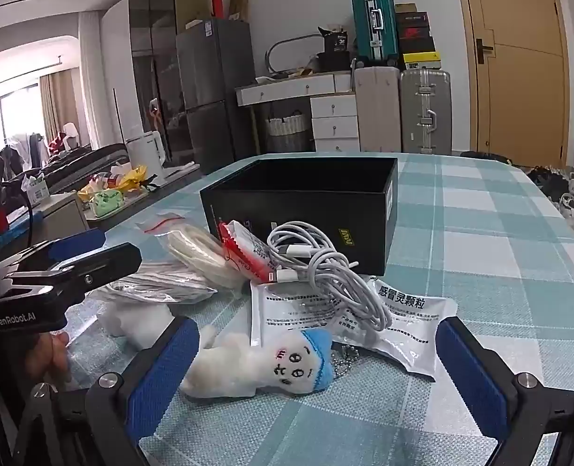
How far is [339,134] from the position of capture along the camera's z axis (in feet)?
6.489

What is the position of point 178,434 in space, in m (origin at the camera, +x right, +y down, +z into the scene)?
(-0.065, 0.112, 0.126)

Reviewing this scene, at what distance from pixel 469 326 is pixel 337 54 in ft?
6.799

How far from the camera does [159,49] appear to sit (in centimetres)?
231.8

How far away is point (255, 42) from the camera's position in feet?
7.484

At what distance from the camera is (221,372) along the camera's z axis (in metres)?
0.139

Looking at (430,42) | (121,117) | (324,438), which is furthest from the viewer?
(121,117)

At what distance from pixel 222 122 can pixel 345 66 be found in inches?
44.07

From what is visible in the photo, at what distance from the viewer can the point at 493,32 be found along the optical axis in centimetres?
137.6

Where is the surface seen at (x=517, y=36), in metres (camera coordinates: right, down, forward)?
(1.705, -1.563, 1.275)

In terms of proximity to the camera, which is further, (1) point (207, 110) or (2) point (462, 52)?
(1) point (207, 110)

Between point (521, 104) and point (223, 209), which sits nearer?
point (223, 209)

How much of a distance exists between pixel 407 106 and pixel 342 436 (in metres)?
1.948

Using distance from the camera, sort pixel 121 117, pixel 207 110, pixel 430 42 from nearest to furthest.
pixel 430 42 < pixel 207 110 < pixel 121 117

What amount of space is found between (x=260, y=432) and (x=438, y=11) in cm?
256.7

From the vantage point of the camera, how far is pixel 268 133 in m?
2.237

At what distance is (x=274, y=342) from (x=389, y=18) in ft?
6.888

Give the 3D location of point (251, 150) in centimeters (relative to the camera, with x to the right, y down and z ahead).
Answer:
(-32.6, -73.2, 250.4)

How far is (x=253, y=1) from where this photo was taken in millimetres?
2071

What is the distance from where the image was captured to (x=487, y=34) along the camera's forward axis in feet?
4.637

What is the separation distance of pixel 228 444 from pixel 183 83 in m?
2.843

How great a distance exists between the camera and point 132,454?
1.64 inches

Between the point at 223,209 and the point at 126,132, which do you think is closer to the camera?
the point at 223,209
